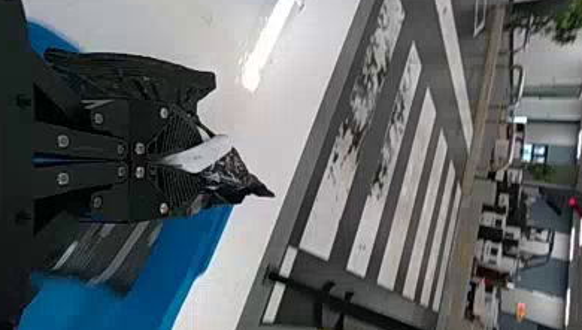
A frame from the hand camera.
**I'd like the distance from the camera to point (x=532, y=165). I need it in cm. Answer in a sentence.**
Measured from the camera, point (x=532, y=165) is 1087.6 centimeters away.

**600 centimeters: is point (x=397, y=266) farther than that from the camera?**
No.

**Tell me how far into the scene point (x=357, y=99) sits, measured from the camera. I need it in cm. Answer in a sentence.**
The z-distance from the camera to point (x=357, y=99) is 233.3 centimeters.

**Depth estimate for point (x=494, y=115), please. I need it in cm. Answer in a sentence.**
The estimated depth of point (x=494, y=115) from the camera is 710.1 centimeters.

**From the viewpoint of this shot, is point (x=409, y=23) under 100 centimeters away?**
No.

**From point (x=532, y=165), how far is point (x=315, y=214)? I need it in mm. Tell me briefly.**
Straight-line distance, point (x=532, y=165) to point (x=315, y=214): 12088 millimeters.

